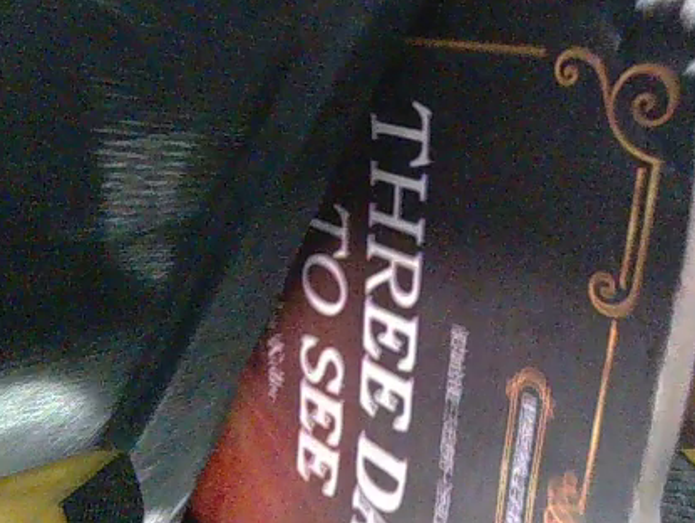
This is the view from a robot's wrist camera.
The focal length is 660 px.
The estimated distance from the half-inserted book near (481, 331) to point (447, 493) is 3.4 centimetres.
The estimated distance from point (595, 258) to point (560, 51) is 3.4 centimetres.
The estimated distance from point (692, 491) to point (449, 505) is 5.3 centimetres.
The estimated distance from point (526, 257) to point (424, 223) is 2.1 centimetres.
Point (560, 51) lies at roughly 10.3 centimetres from the camera.
Behind point (595, 258), at a greater camera distance, sits point (449, 505), by 2.4 centimetres.
The range from the camera to point (526, 257) is 11.1 centimetres.
